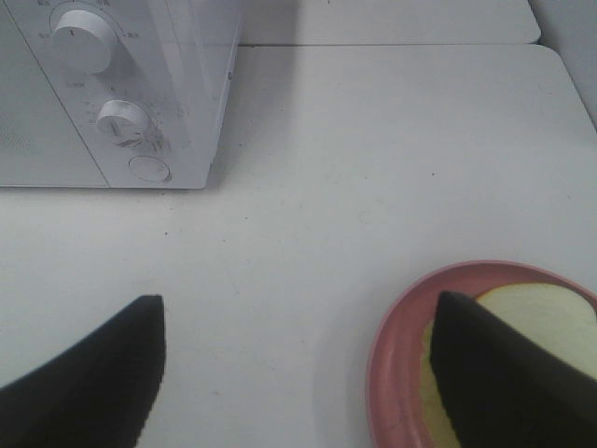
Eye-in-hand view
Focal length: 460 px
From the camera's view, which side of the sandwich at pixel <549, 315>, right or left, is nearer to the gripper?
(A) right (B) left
B
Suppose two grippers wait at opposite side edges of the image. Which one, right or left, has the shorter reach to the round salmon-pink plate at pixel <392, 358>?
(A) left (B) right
B
